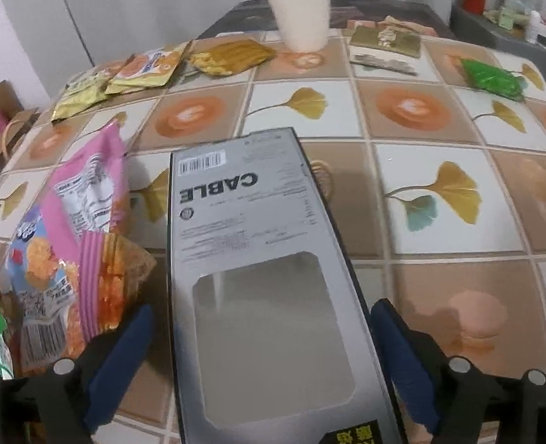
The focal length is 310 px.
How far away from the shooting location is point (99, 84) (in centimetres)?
31.5

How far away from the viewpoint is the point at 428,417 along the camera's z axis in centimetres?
6.2

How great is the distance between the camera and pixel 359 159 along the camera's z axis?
0.655ft

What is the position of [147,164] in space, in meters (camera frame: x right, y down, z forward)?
(-0.100, -0.047, 0.228)

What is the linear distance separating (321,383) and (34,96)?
3.944 ft

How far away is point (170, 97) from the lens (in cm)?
29.1

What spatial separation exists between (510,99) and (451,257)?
0.763 ft

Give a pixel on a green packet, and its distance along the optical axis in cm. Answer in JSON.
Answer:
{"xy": [489, 76], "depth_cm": 22.6}

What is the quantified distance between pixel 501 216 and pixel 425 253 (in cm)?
6.7

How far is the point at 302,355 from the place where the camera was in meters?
0.09

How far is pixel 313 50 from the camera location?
1.013 feet

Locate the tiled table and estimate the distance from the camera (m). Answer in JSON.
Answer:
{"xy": [484, 216], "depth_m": 0.159}

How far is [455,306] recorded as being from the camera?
0.432 ft

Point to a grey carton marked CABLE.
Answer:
(261, 256)

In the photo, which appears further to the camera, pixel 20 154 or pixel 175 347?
pixel 20 154

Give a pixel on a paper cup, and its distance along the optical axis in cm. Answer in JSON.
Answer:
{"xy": [301, 12], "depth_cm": 25.7}

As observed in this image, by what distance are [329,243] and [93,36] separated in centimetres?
127.2

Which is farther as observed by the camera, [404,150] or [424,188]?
[404,150]

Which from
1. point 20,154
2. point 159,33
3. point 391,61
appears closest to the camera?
point 391,61

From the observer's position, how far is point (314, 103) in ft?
0.81

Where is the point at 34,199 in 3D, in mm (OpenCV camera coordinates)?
(-231, -22, 230)
